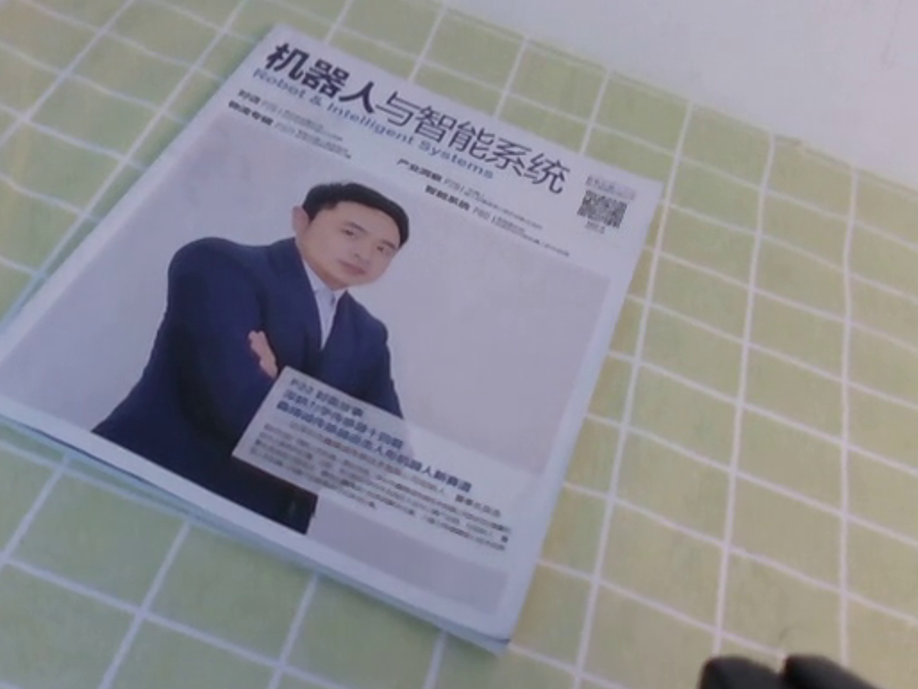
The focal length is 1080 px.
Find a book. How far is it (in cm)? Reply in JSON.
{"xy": [333, 329], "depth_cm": 43.6}
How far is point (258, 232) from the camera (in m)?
0.46
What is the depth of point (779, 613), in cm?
40.5
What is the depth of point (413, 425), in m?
0.42
